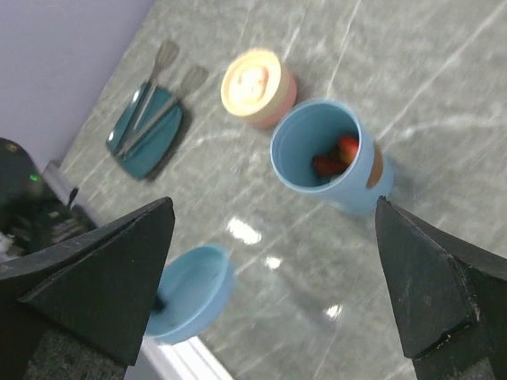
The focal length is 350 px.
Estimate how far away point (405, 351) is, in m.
0.112
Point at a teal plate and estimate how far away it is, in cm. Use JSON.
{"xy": [149, 151], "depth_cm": 71.4}
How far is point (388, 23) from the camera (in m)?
0.554
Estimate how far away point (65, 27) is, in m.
0.800
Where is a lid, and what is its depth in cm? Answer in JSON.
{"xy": [257, 79], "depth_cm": 56.5}
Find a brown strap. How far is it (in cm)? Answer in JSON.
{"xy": [374, 177], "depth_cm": 41.3}
